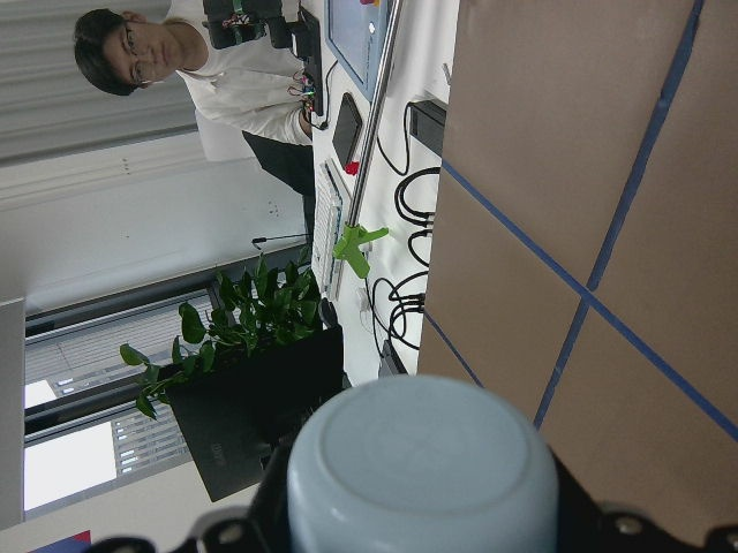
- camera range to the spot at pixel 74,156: 316.4 centimeters
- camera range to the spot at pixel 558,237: 45.9 centimeters
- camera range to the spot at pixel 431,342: 76.8 centimeters
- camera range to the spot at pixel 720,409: 35.7 centimeters
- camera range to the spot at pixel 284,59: 145.9 centimeters
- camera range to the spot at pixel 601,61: 36.8 centimeters
